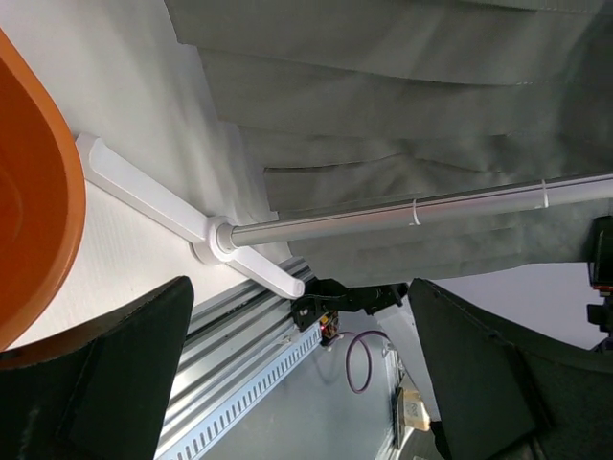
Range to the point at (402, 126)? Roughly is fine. ~337 mm.
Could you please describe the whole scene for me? A metal pole rises from a white base on a pale surface, with grey fabric hanging beside it and part of a rounded orange object at the left. Two dark gripper fingers reach in from the bottom edge. Beyond the surface are metal rails, a slotted strip, a purple cable and some other equipment.
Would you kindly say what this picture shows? It shows a close view from a gripper with dark fingers, with a rounded orange object, a metal pole on a white base and hanging grey fabric.
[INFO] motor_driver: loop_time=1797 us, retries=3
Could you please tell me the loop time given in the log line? It is 1797 us.
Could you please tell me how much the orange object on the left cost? I'm sorry, but the photo doesn't show what the orange object cost.
